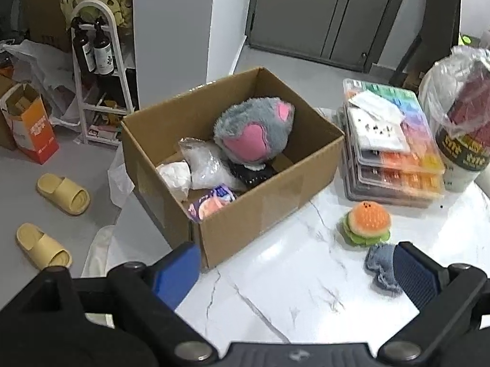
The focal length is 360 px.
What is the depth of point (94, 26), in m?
0.865
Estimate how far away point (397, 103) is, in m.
0.540
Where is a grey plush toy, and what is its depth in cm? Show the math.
Pixel: (252, 130)
Endpoints: (226, 155), (285, 102)
Span in pixels = √((285 − 226)² + (155 − 102)²) = 79 px
Actual span ≈ 9.3 cm
Distance = focal length × actual span / span in pixels = 360 × 9.3 / 79 = 42.4 cm
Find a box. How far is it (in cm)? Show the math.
Pixel: (153, 130)
Endpoints: (190, 90), (278, 221)
Span in pixels = √((278 − 190)² + (221 − 90)²) = 158 px
Actual span ≈ 17.9 cm
Distance = focal length × actual span / span in pixels = 360 × 17.9 / 158 = 40.8 cm
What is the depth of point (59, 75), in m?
1.079
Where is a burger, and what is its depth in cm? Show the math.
Pixel: (367, 223)
Endpoints: (342, 223), (390, 223)
Span in pixels = 390 − 342 = 48 px
Actual span ≈ 5.8 cm
Distance = focal length × actual span / span in pixels = 360 × 5.8 / 48 = 43.5 cm
